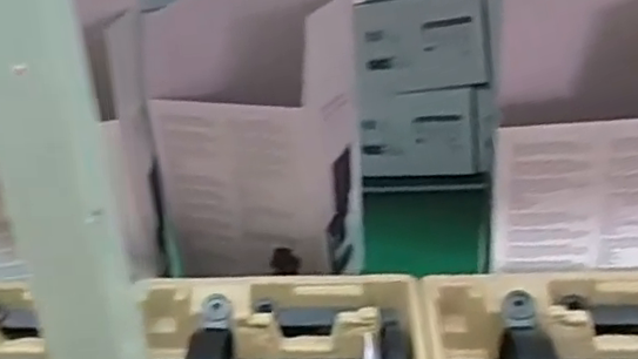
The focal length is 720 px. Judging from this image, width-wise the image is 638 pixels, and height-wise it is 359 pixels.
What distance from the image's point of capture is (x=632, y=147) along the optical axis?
1.713ft

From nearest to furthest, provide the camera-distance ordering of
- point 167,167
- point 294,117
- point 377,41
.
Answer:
point 294,117, point 167,167, point 377,41

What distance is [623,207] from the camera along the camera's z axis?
54.4 centimetres

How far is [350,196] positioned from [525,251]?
0.636ft

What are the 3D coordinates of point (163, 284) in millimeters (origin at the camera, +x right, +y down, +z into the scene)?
(-125, 85, 578)

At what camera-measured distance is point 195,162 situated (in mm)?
642

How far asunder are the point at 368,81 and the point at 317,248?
27.8 cm

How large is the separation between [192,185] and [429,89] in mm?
338

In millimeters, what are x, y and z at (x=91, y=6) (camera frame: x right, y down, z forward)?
(-266, -202, 823)

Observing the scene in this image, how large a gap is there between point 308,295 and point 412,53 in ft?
1.227

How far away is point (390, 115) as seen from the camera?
890mm

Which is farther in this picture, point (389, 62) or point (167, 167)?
point (389, 62)

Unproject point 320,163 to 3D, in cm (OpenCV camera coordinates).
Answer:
(0.1, -1.4, 62.8)

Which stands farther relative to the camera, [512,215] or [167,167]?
[167,167]

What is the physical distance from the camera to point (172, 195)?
26.65 inches

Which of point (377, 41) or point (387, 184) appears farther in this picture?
point (387, 184)

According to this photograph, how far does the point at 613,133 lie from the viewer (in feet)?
1.701

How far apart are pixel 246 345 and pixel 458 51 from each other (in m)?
0.444

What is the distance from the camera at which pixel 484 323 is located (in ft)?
1.848

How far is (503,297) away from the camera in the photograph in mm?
562

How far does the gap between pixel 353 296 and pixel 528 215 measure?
5.79 inches

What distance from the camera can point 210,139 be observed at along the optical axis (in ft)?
2.049

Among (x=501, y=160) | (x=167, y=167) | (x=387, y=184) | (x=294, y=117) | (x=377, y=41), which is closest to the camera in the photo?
(x=501, y=160)
